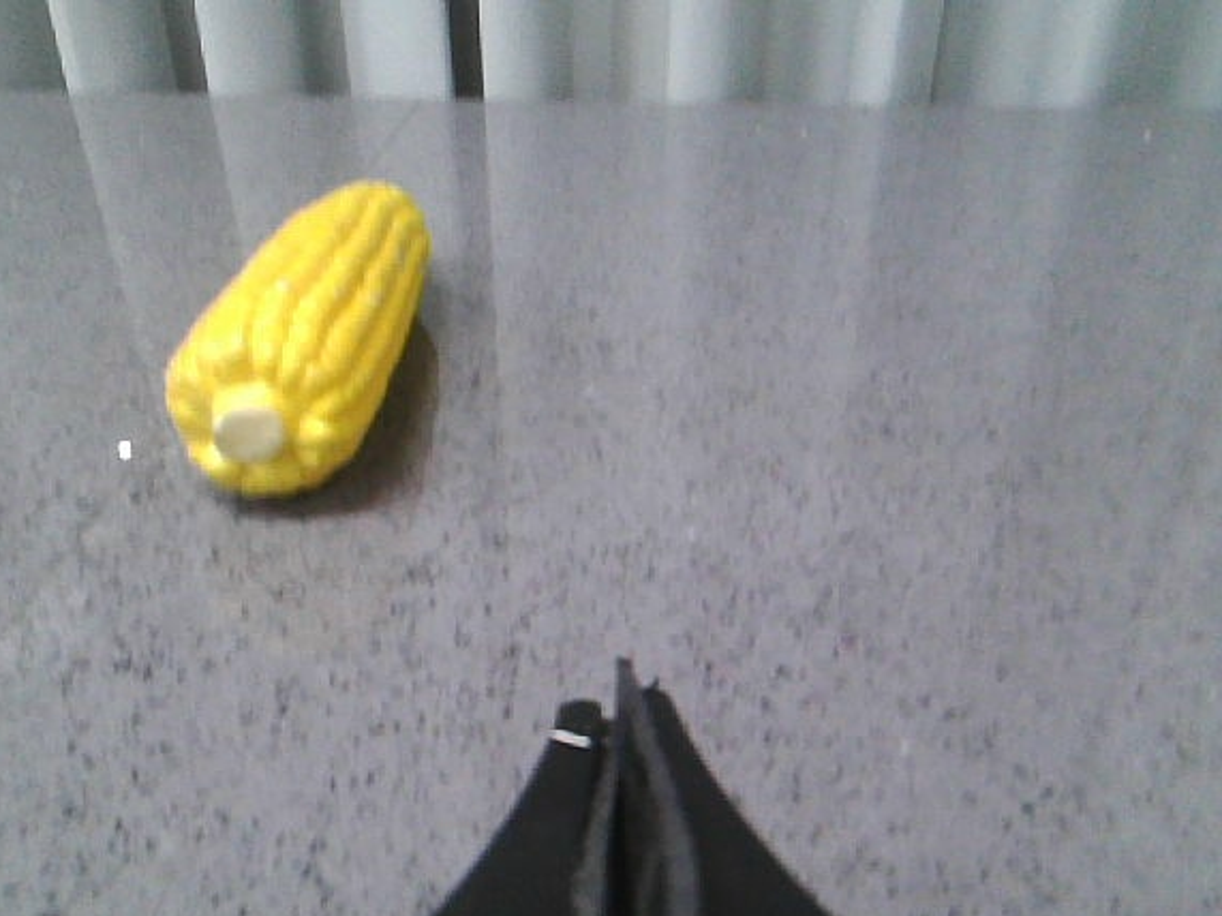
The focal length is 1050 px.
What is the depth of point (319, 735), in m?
0.201
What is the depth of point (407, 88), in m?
0.665
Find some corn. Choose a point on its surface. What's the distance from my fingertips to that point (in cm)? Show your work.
Where the fingertips would meet: at (628, 778), depth ≈ 11.7 cm
Corn: at (304, 341), depth ≈ 24.9 cm
Forward = object depth - fingertip depth = 24.9 - 11.7 = 13.2 cm
Right of the fingertips ≈ -7.3 cm
Down from the fingertips ≈ -6.7 cm
Straight-line distance = √(forward² + right² + down²) = √(13.2² + (-7.3)² + (-6.7)²) = 16.5 cm
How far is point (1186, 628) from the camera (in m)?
0.229
